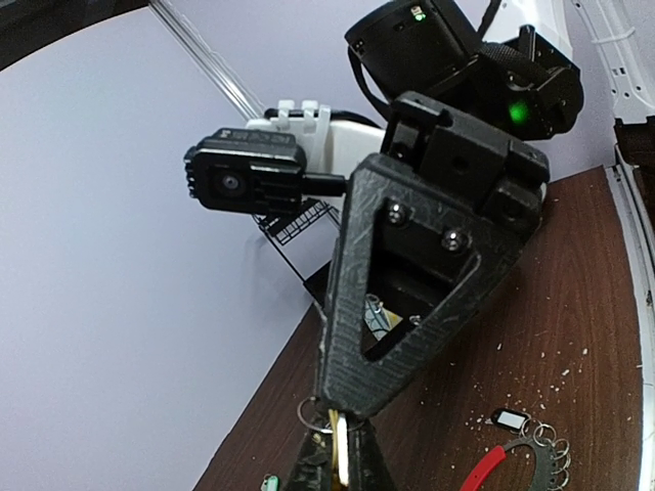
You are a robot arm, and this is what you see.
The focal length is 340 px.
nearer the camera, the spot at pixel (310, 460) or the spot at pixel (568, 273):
the spot at pixel (310, 460)
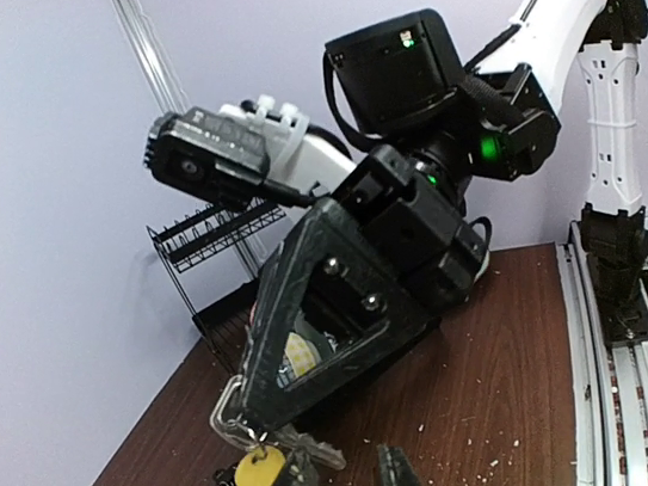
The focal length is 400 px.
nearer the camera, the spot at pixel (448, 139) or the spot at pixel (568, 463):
the spot at pixel (448, 139)
